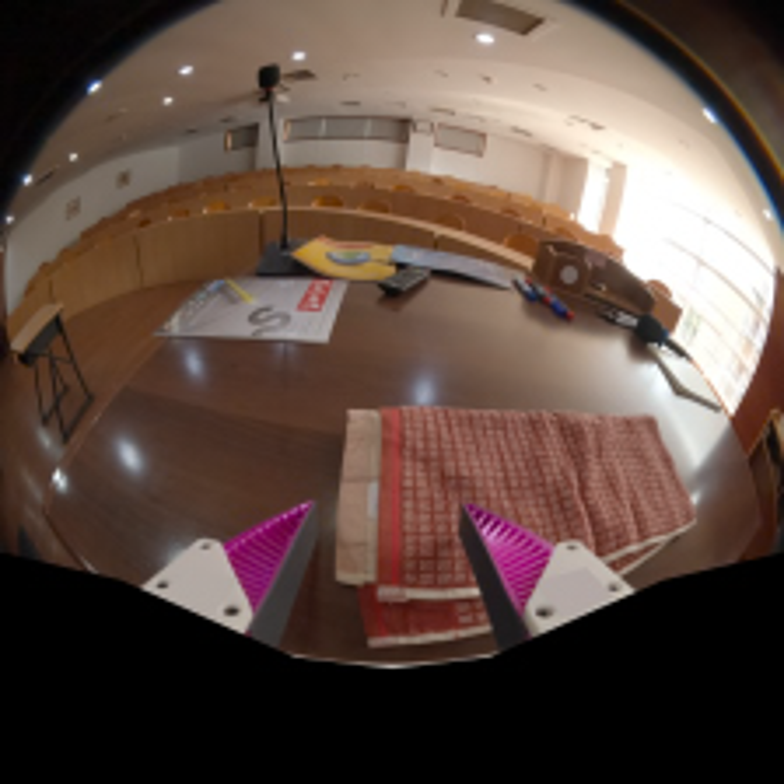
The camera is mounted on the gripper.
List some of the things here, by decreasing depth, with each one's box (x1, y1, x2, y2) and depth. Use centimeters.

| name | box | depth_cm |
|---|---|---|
| wooden chair | [434, 214, 466, 231] | 246.0 |
| wooden chair | [504, 234, 539, 259] | 235.5 |
| black desk microphone | [256, 63, 312, 276] | 54.0 |
| black remote control | [378, 266, 430, 298] | 53.2 |
| red checkered cloth | [378, 406, 696, 602] | 23.3 |
| red checkered cloth | [357, 584, 490, 648] | 14.7 |

